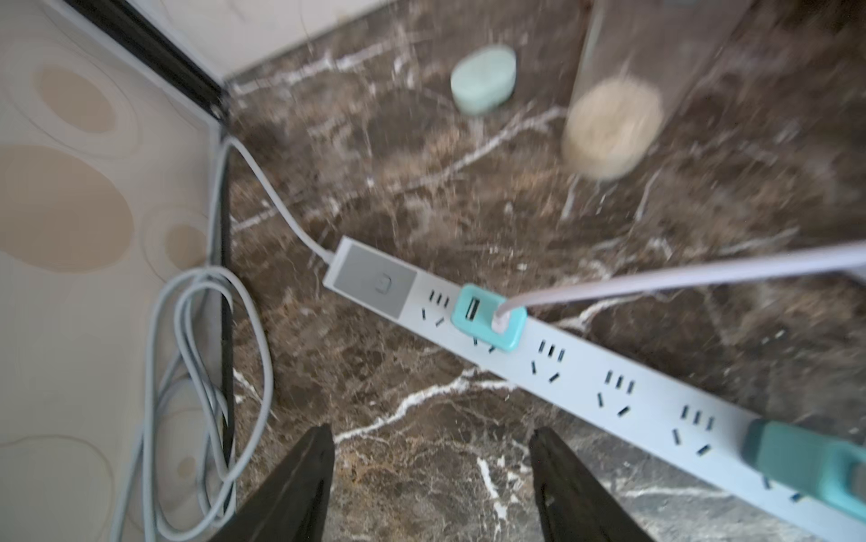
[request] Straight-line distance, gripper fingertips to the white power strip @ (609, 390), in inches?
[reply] about 5.8 in
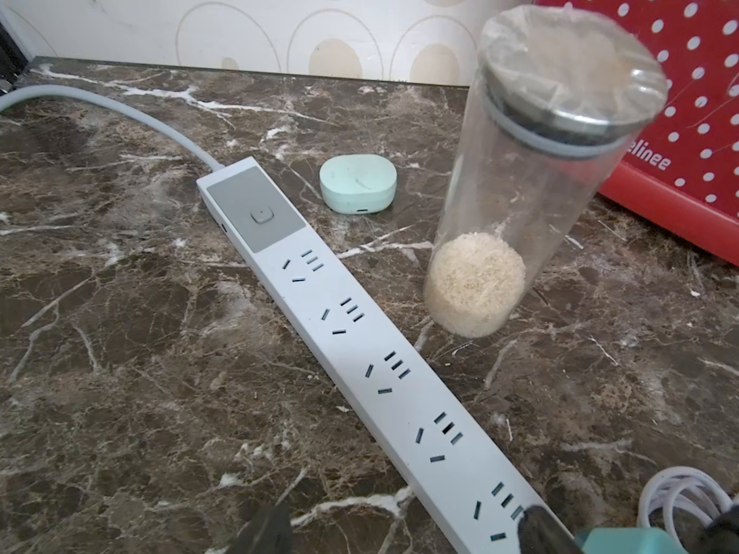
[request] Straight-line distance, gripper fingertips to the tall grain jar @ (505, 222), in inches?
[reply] about 4.7 in
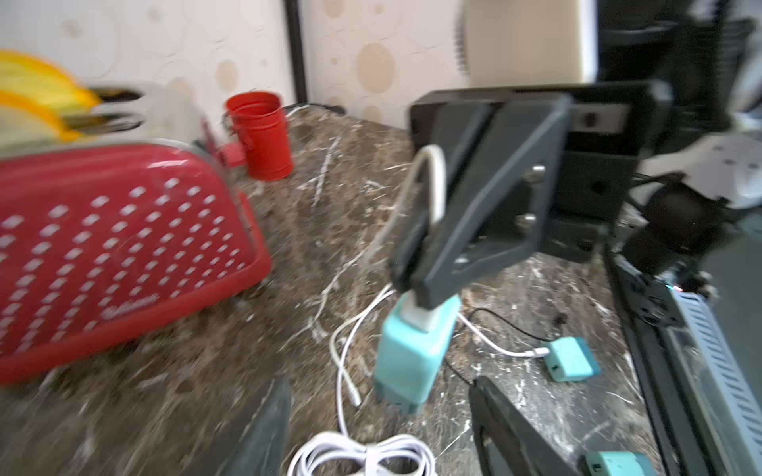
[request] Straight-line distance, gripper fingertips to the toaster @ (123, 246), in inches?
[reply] about 10.4 in
